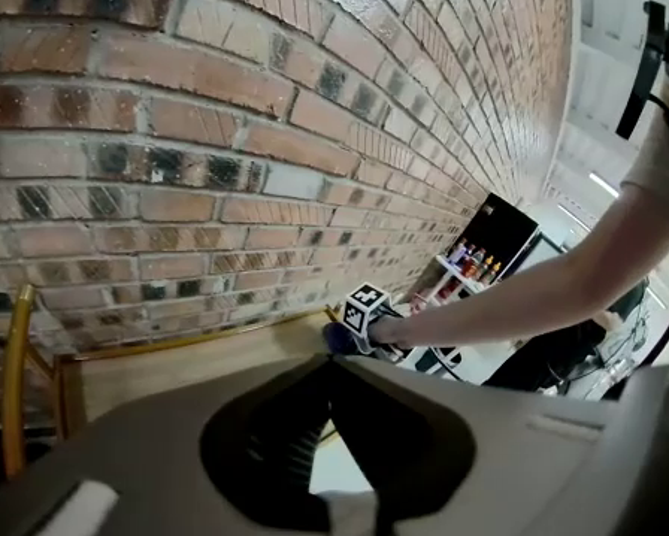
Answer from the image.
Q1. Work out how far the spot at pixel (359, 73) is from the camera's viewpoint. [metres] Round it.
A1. about 0.29 metres

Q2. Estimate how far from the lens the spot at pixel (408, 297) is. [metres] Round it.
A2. about 1.58 metres

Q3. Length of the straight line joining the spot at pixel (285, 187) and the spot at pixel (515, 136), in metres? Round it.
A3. about 1.29 metres

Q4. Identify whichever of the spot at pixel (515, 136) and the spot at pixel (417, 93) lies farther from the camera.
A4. the spot at pixel (515, 136)

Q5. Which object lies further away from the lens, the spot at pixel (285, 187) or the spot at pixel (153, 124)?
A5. the spot at pixel (285, 187)

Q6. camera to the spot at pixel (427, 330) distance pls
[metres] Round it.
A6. about 0.36 metres

